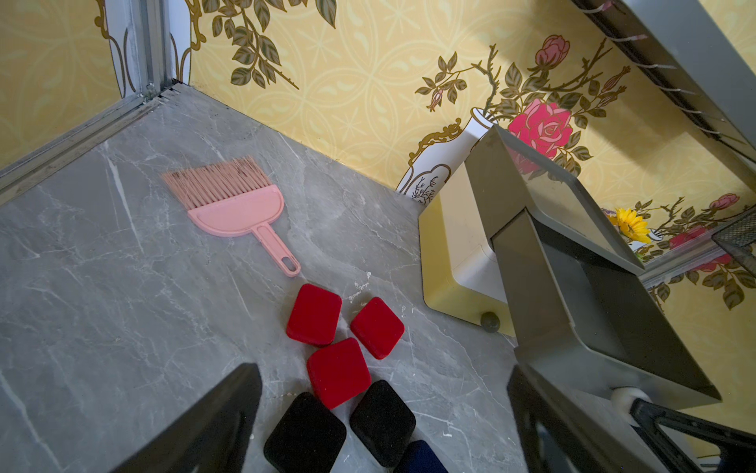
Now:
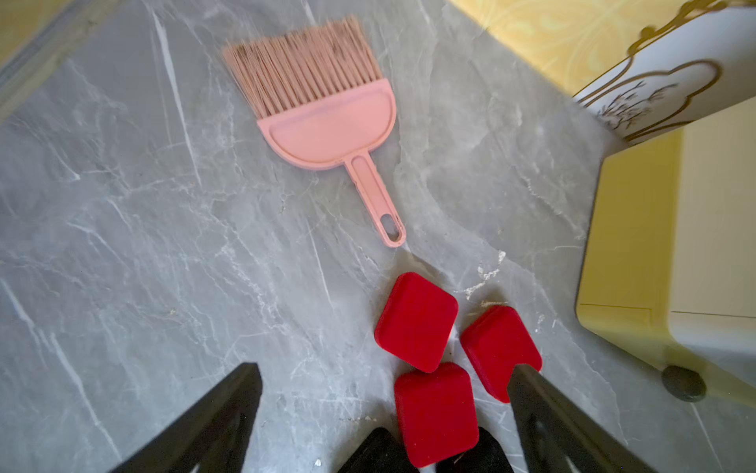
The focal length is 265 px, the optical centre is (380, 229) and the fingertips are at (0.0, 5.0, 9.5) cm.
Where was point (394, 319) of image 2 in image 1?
[298, 313]
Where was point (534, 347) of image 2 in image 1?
[401, 322]
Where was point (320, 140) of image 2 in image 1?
[233, 219]
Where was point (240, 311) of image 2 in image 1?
[177, 332]
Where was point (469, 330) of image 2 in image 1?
[354, 320]
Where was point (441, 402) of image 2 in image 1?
[340, 361]
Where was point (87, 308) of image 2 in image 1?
[37, 346]
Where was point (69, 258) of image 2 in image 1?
[23, 311]
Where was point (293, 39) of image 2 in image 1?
[210, 168]
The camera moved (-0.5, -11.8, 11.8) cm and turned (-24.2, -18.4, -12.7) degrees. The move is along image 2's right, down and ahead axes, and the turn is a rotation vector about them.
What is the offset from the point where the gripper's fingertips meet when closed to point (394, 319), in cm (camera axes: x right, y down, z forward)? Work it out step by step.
Same point in image 1: (298, 313)
Lens distortion: small
With the camera's turn undone = (298, 313) rotated by (24.2, 18.4, 12.7) degrees = (384, 188)
Parallax in y = 188 - 319 = -131 px
Pixels from centre = 188 - 229 = -41 px
Depth = (focal length · move down - pixels from centre · move ahead) / parallax = (265 · (-11.8) - (-41) · 11.8) / (-131) = (-3127 - (-483.8)) / (-131) = -2643.2 / (-131) = 20.2 cm
Right of the camera ≈ 1.1 cm
Down from the camera ≈ 6.5 cm
Offset = (right, down, depth) - fingertips = (1.1, 6.5, 20.2) - (0.0, 5.0, 9.5) = (1.1, 1.5, 10.7) cm
Between the fingers? no
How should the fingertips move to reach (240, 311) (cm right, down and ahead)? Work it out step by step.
Same point in image 1: (177, 332)
Lens distortion: small
With the camera's turn undone = (177, 332) rotated by (24.2, 18.4, 12.7) degrees = (290, 179)
Parallax in y = 179 - 311 = -132 px
Pixels from centre = 179 - 229 = -50 px
Depth = (focal length · move down - pixels from centre · move ahead) / parallax = (265 · (-11.8) - (-50) · 11.8) / (-132) = (-3127 - (-590)) / (-132) = -2537 / (-132) = 19.2 cm
Right of the camera ≈ -10.2 cm
Down from the camera ≈ 5.6 cm
Offset = (right, down, depth) - fingertips = (-10.2, 5.6, 19.2) - (0.0, 5.0, 9.5) = (-10.2, 0.6, 9.7) cm
Between the fingers? no
